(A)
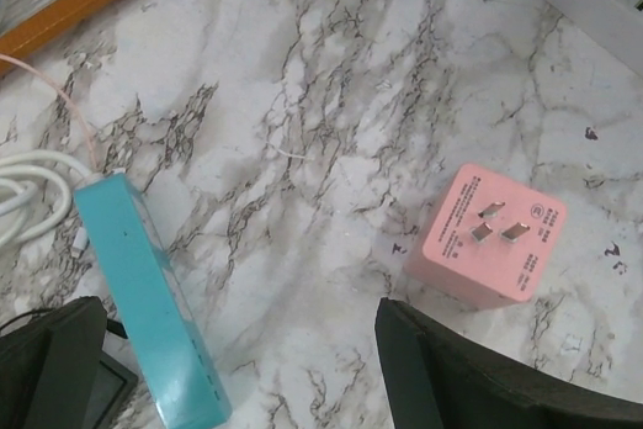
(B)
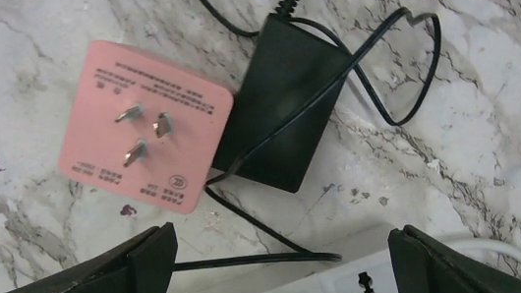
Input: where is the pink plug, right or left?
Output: left
